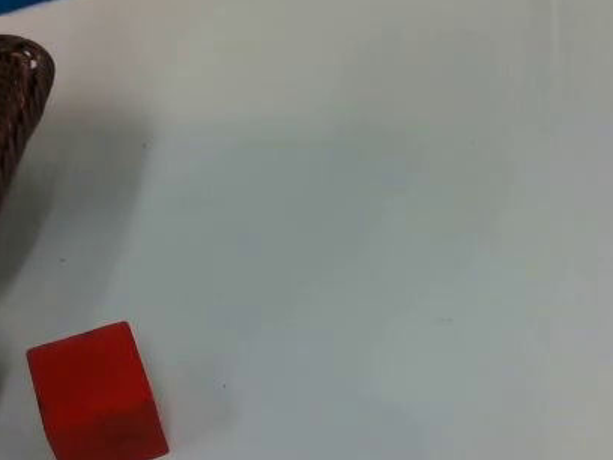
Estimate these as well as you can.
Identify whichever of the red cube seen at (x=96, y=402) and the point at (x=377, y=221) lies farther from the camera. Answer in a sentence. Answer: Of the two, the red cube seen at (x=96, y=402) and the point at (x=377, y=221), the farther is the point at (x=377, y=221).
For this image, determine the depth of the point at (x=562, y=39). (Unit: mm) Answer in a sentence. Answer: Relative to the camera, the point at (x=562, y=39) sits at a depth of 662 mm.
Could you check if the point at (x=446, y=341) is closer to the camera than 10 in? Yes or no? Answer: no
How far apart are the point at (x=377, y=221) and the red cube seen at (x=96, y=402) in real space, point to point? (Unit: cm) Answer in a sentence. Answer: The estimated distance from the red cube seen at (x=96, y=402) to the point at (x=377, y=221) is 21.0 cm.
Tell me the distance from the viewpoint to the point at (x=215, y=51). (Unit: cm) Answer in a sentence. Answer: The camera is separated from the point at (x=215, y=51) by 66.7 cm.
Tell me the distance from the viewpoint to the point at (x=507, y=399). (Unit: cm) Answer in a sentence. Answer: The camera sees the point at (x=507, y=399) at a depth of 44.6 cm.
